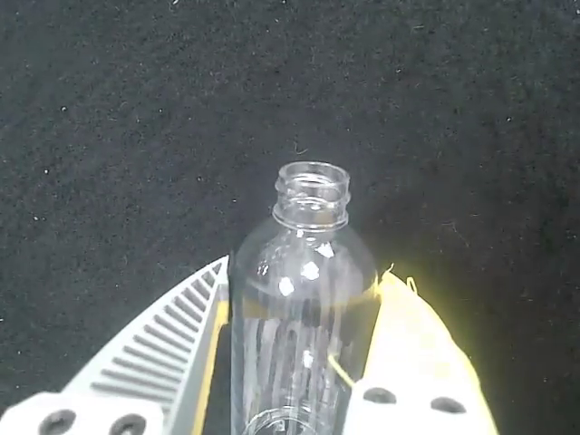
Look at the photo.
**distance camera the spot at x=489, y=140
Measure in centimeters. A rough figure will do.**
17 cm

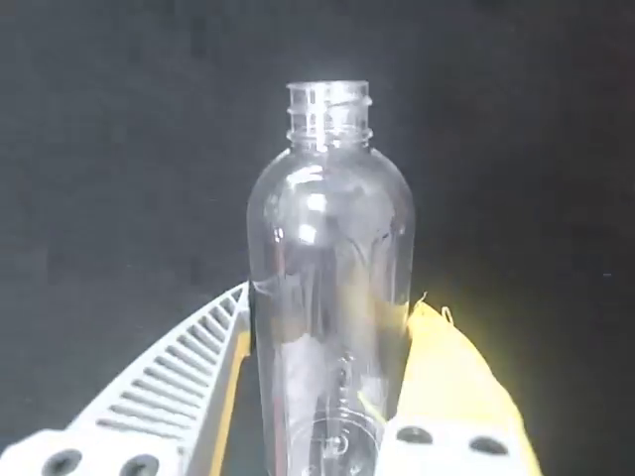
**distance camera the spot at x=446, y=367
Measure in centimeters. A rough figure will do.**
10 cm

